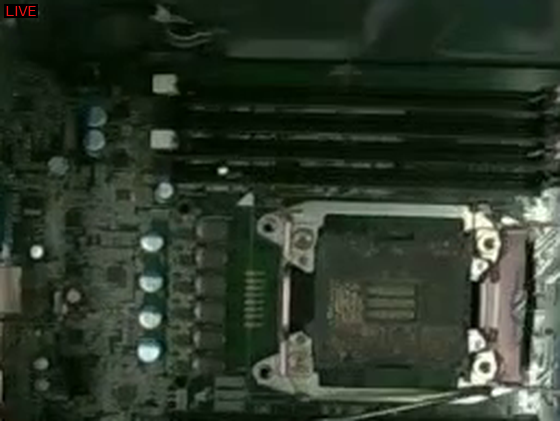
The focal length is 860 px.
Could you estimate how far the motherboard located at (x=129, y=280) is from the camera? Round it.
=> About 13 in.
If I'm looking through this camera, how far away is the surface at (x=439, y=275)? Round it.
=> About 13 in.
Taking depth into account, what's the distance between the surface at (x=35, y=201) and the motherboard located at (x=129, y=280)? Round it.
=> About 2 in.
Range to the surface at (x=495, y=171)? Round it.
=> About 14 in.
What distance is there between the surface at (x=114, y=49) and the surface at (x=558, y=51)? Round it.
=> About 6 in.
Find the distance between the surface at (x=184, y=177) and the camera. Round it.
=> About 13 in.
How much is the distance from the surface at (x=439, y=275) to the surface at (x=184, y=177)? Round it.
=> About 4 in.
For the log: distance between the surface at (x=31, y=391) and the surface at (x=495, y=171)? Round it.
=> About 8 in.
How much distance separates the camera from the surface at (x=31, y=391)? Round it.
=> About 13 in.
